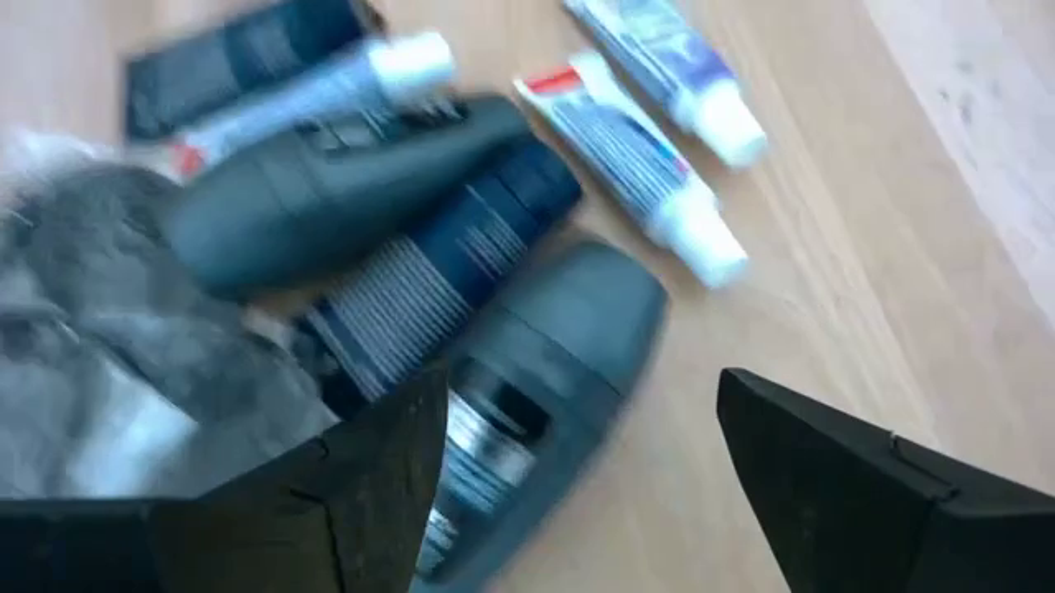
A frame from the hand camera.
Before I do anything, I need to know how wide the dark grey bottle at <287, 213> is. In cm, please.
3.6
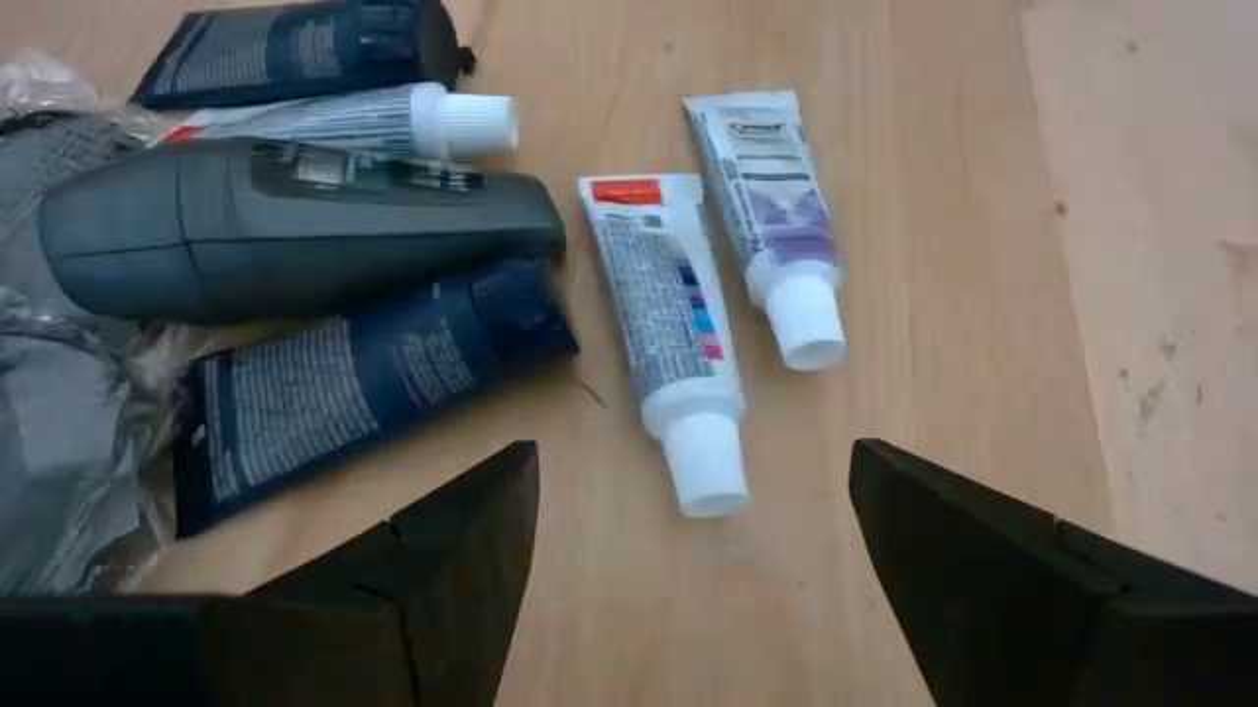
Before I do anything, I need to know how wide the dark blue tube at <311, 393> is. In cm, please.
3.2
